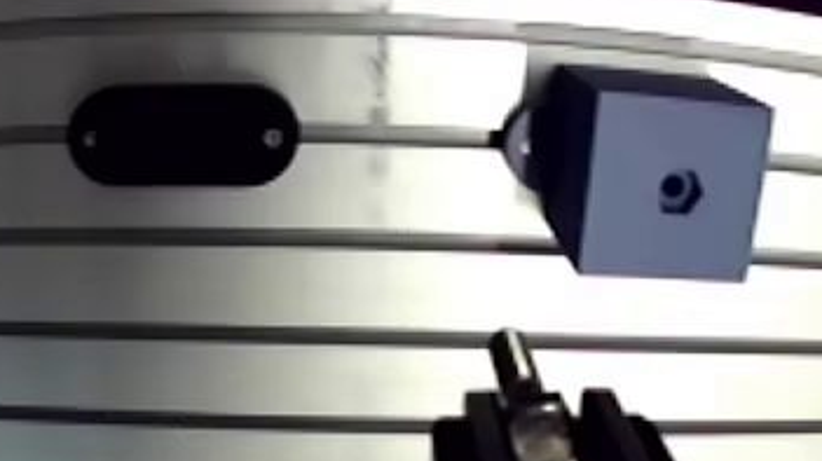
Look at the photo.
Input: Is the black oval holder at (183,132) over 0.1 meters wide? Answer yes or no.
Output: No
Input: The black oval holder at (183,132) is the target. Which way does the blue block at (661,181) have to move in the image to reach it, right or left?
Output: Left
